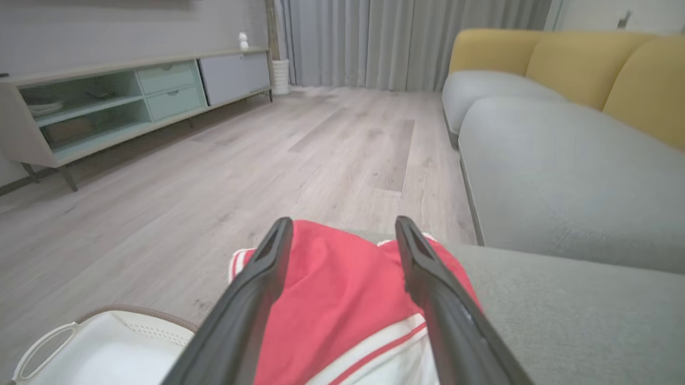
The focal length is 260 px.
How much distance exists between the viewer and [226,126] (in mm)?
2040

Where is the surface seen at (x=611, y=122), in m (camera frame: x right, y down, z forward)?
(0.965, -0.293, 0.891)

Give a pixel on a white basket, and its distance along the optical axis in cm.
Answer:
(123, 347), 50.0 cm

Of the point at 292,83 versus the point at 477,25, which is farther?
the point at 292,83

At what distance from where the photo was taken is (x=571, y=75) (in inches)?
58.79

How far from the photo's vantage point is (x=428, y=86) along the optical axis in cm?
329.3

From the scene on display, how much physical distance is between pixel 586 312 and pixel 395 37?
11.582 ft

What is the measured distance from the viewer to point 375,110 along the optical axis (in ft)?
8.125

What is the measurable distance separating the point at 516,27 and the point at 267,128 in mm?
2935

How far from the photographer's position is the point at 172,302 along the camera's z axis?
70.5 centimetres

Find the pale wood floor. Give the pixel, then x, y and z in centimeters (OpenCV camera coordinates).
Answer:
(160, 213), at (-74.8, 3.9, 105.8)

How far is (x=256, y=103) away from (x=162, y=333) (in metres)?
2.655

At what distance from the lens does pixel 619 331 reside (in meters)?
0.234

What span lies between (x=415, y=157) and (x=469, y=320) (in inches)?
61.68

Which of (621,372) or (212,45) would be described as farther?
(212,45)

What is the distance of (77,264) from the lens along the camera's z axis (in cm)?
81.0

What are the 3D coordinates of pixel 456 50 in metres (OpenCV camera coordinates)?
(1.037, -1.410, 2.355)

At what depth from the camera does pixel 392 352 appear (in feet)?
0.548

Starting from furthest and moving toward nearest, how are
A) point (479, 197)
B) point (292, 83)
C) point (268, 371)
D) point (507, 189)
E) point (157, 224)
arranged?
point (292, 83)
point (157, 224)
point (479, 197)
point (507, 189)
point (268, 371)
